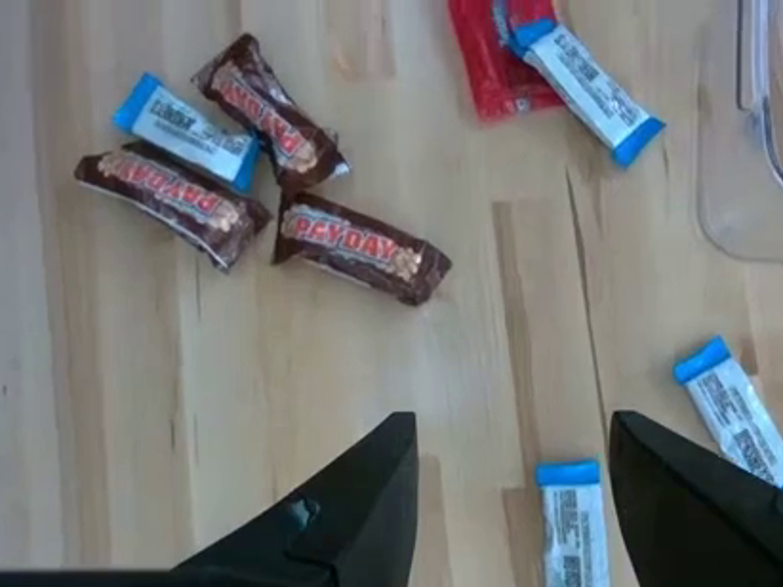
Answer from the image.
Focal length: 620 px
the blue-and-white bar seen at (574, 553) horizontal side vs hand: right
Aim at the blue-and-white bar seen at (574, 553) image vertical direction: down
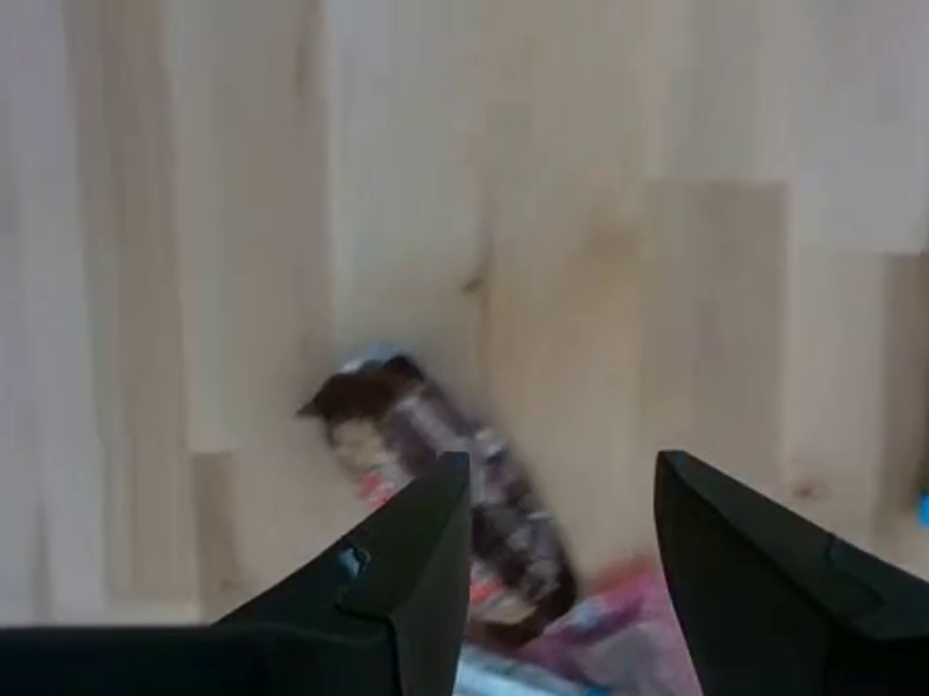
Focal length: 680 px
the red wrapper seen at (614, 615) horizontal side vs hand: right
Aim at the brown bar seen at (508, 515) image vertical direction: down
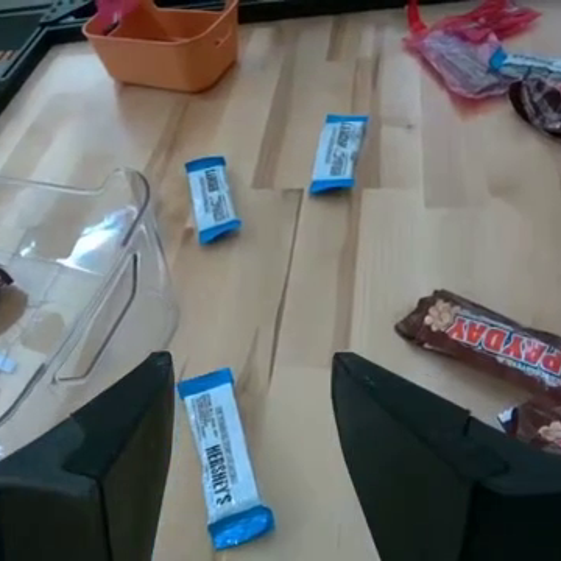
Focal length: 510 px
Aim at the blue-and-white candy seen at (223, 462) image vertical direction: down
